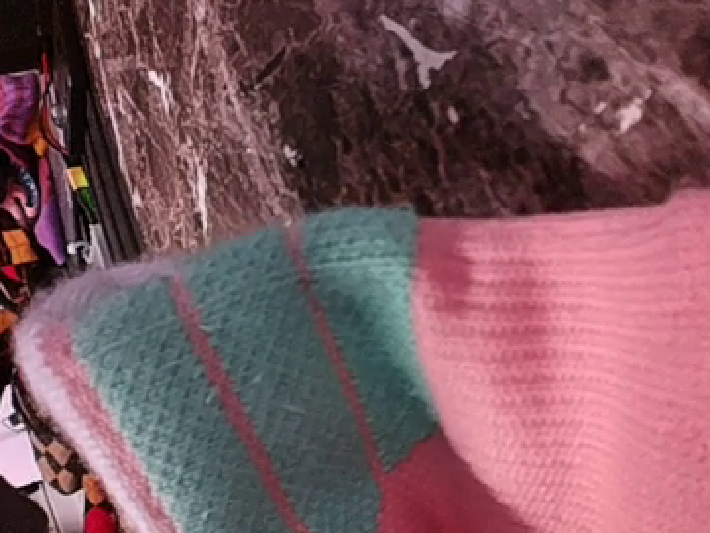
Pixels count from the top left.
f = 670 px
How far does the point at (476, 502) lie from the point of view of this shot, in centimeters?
About 7.5 centimeters from the camera.
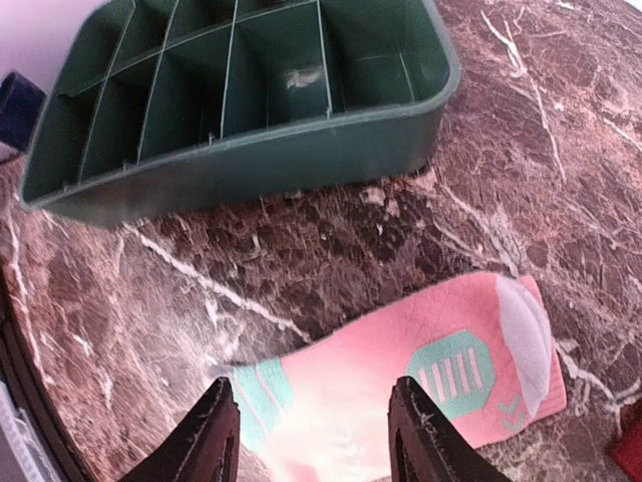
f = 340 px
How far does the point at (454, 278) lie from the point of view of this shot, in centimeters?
About 17.6 centimeters from the camera.
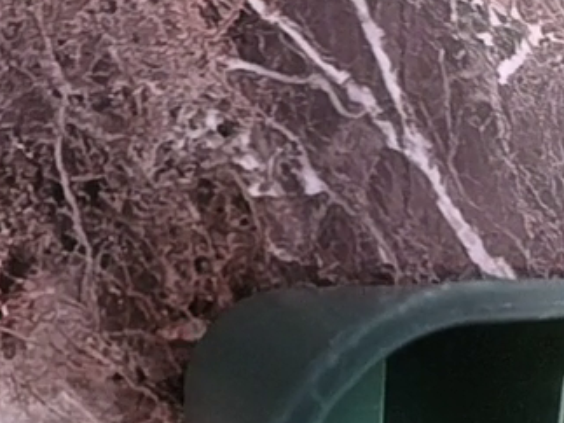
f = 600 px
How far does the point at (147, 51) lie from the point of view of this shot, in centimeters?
About 15.5 centimeters from the camera.
